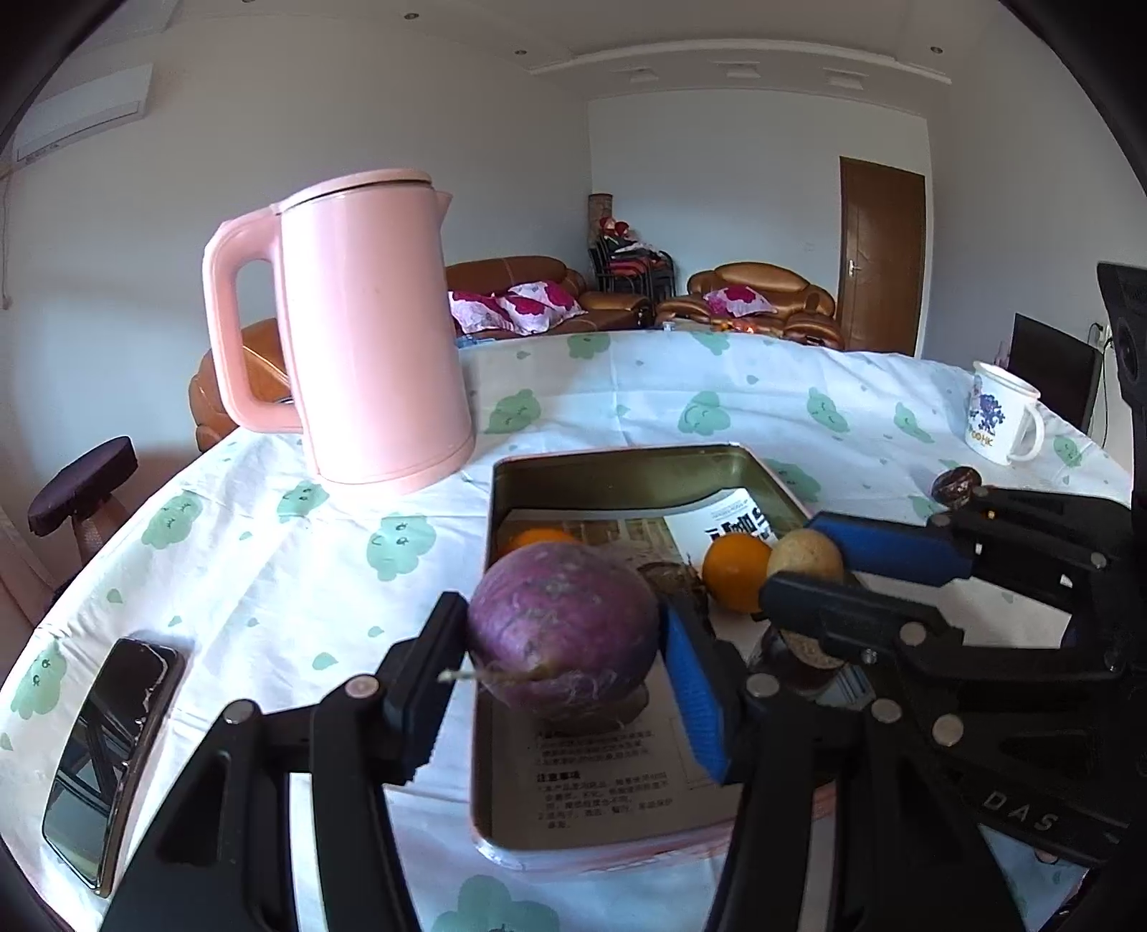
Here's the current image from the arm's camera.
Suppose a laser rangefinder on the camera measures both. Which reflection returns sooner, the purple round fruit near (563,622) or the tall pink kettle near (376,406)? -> the purple round fruit
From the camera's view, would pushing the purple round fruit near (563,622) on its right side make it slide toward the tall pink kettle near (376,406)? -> yes
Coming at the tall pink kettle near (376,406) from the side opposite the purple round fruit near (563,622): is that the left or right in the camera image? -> left
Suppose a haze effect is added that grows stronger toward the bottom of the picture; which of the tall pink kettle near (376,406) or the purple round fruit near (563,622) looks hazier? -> the purple round fruit
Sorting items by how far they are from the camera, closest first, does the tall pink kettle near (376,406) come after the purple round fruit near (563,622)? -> yes
